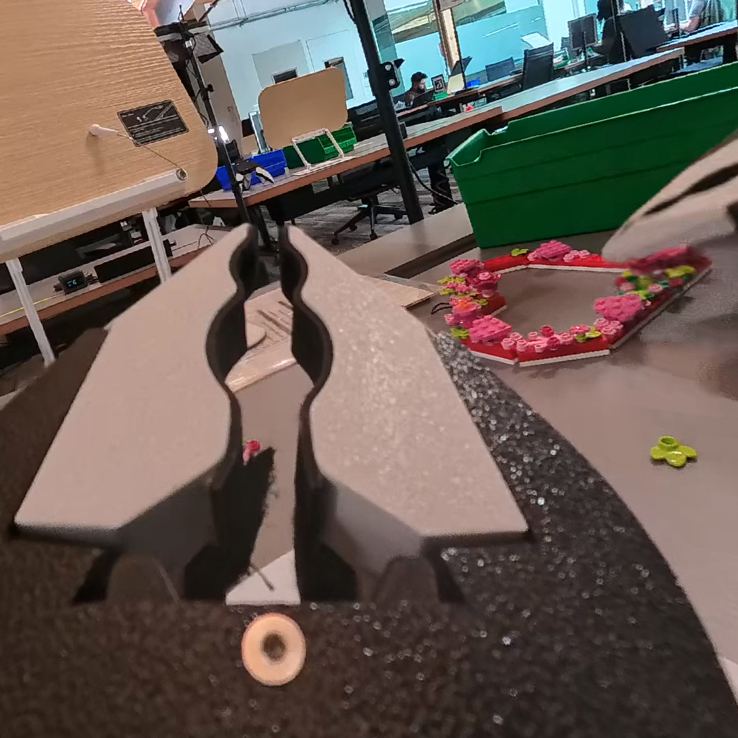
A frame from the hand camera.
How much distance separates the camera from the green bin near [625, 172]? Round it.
49 cm.

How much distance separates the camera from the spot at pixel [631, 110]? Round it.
63 cm.

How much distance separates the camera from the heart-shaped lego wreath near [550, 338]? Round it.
34 cm.

